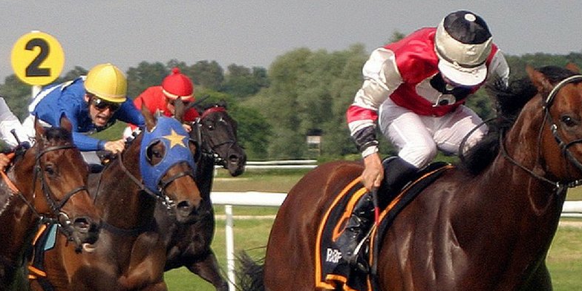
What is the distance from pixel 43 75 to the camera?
22024 millimetres

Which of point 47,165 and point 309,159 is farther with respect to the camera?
point 309,159

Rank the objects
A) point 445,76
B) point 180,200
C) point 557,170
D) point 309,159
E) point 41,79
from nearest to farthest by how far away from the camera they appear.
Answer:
point 557,170, point 445,76, point 180,200, point 41,79, point 309,159

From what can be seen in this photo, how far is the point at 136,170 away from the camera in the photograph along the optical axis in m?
13.4

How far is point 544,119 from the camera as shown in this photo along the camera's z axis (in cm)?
881

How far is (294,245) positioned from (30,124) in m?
4.44

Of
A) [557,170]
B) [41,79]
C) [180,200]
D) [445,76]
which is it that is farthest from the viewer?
[41,79]

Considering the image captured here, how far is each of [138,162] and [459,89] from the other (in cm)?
295

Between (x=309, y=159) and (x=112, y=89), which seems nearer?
(x=112, y=89)

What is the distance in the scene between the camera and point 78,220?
1101 centimetres

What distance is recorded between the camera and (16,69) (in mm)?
21545

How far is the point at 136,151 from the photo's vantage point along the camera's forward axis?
43.9 ft

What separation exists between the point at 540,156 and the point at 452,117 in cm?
234

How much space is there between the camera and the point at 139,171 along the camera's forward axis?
526 inches

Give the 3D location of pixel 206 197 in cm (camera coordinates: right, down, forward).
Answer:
(-51, 31, 1614)

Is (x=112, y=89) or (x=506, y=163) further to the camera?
(x=112, y=89)

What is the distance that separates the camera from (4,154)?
11869mm

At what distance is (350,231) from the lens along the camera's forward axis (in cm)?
1080

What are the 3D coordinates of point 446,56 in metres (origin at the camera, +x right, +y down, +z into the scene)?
(0.59, -0.34, 10.26)

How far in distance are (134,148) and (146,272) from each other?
0.74 metres

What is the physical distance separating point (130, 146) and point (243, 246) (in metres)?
23.5

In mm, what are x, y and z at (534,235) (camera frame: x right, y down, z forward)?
(817, 303, 9010)

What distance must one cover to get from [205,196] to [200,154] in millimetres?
327
